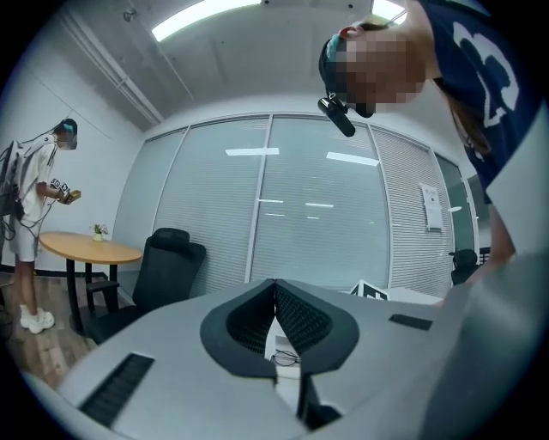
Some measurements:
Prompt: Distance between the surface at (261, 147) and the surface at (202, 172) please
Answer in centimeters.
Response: 61 centimeters

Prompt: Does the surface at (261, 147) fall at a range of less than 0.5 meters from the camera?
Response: no

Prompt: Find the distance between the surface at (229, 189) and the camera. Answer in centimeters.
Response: 106 centimeters

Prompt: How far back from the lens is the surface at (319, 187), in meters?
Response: 0.98 meters

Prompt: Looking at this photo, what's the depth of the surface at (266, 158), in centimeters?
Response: 109 centimeters

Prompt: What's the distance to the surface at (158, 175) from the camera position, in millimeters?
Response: 1209 millimeters

